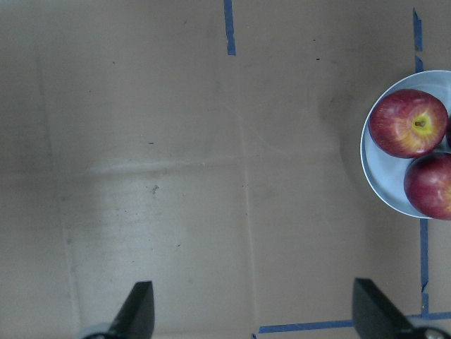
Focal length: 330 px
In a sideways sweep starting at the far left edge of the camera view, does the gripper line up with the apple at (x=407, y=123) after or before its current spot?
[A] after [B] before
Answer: A
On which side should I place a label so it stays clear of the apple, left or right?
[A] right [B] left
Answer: B
